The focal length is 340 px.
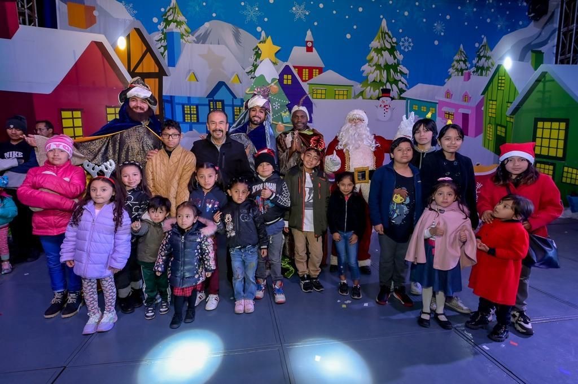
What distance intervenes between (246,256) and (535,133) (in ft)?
23.9

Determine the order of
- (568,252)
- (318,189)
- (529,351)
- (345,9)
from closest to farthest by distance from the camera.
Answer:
(529,351) < (318,189) < (568,252) < (345,9)

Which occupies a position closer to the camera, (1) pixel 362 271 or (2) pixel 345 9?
(1) pixel 362 271

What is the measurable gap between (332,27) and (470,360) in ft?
19.5

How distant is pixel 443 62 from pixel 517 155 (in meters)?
5.03

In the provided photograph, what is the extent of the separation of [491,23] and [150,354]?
8.56 metres

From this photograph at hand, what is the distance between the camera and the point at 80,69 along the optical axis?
5734 mm

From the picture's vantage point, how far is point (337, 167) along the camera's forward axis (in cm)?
379

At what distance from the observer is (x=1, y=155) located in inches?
180

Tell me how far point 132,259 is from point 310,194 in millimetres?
1887

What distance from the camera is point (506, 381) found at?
2.39 meters

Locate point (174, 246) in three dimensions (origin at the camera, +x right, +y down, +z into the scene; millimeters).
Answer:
(-997, 471, 2994)

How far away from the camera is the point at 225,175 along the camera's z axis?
3.65 metres

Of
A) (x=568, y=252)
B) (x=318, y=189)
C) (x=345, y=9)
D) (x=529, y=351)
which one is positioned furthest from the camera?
(x=345, y=9)

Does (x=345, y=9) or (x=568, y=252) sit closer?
(x=568, y=252)

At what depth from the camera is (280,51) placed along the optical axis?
643cm

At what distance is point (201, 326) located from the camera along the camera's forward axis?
121 inches

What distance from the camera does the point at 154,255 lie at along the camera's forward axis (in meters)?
3.20

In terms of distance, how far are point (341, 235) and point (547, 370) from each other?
6.34 ft

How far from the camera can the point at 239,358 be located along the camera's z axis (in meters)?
2.61

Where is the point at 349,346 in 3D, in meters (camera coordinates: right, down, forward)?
(0.49, 1.24, 2.78)

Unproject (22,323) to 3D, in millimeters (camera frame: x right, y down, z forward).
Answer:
(-2406, 1194, 3117)
